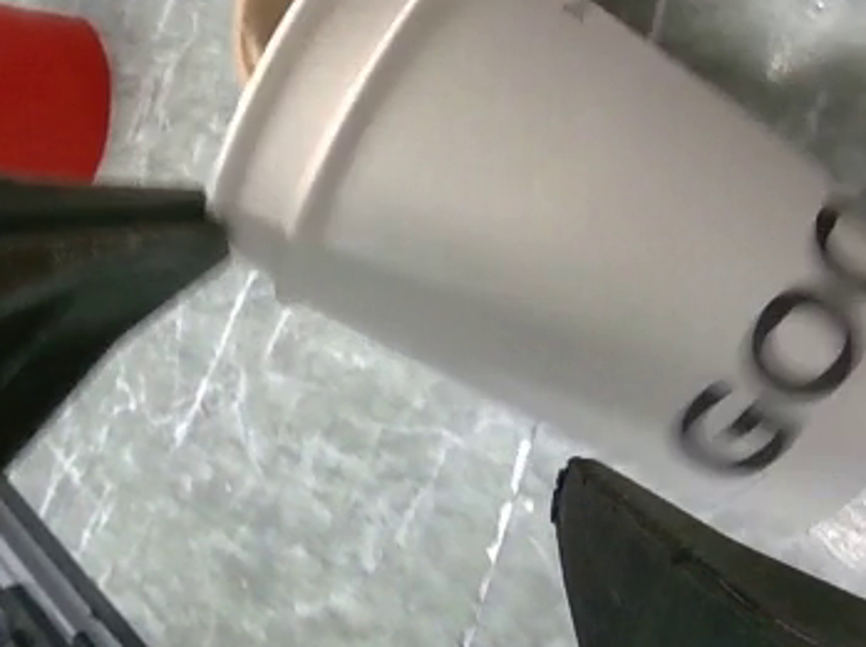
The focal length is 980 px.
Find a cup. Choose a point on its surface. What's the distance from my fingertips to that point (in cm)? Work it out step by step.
Where the fingertips would meet: at (278, 475), depth ≈ 14.9 cm
Cup: at (470, 167), depth ≈ 16.4 cm
Forward = object depth − fingertip depth = 16.4 − 14.9 = 1.5 cm
Right of the fingertips ≈ 3.2 cm
Down from the fingertips ≈ -5.0 cm
Distance = √(forward² + right² + down²) = √(1.5² + 3.2² + (-5.0)²) = 6.1 cm
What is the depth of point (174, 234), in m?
0.18
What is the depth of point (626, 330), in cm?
16.9
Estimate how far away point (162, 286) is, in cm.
18.2
